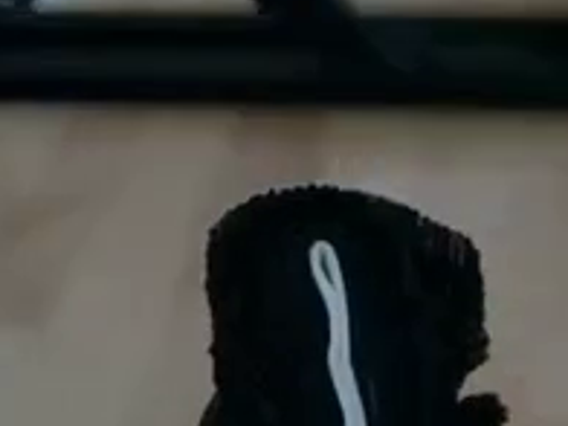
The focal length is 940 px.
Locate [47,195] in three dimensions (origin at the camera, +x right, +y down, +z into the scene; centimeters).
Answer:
(-10.5, -0.7, 41.4)

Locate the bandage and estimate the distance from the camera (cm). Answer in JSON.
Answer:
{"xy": [340, 331], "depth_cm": 9.4}

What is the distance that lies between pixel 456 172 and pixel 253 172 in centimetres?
8.7

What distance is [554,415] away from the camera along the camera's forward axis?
28.9cm

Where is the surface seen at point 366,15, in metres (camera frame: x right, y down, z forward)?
(0.039, -0.093, 0.455)

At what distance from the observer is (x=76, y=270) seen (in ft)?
1.202

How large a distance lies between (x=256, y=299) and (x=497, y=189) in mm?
305

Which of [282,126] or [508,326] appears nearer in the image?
[508,326]

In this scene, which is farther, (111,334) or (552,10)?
(552,10)

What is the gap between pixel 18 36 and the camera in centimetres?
51.0

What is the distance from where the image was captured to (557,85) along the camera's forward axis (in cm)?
43.5

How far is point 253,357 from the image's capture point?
0.096 metres

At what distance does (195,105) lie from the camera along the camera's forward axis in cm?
46.7

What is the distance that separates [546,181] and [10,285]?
0.221 metres

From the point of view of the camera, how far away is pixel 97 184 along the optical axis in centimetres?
41.7

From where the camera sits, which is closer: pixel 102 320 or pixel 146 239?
pixel 102 320

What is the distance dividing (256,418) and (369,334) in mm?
14

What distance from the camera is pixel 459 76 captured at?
443mm
